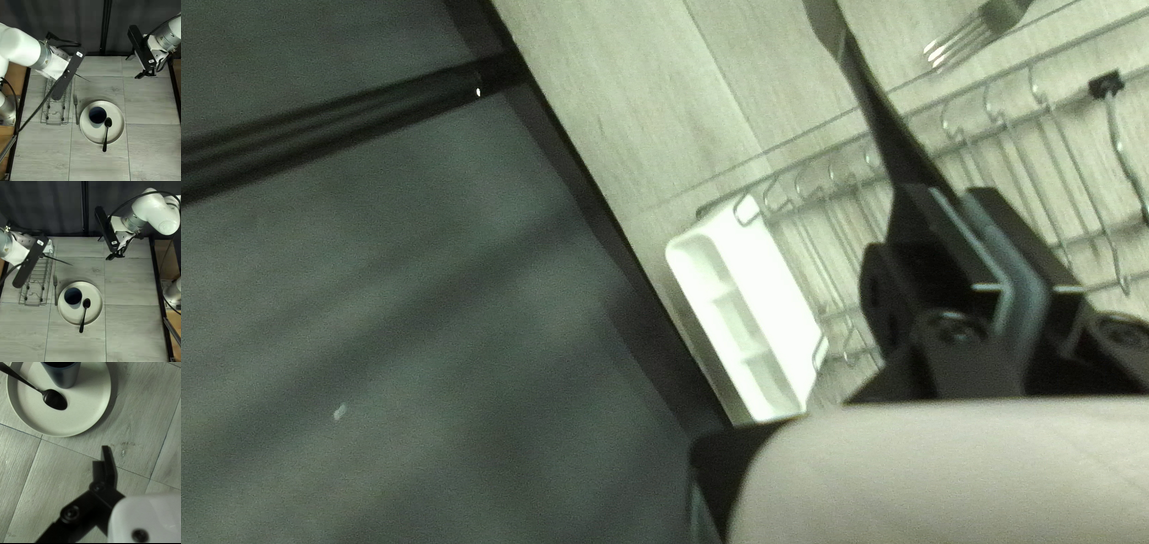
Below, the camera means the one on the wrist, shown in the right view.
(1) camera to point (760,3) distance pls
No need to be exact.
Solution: Roughly 0.53 metres.
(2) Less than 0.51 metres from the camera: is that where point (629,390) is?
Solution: No.
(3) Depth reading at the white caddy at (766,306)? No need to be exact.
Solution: Roughly 0.54 metres.
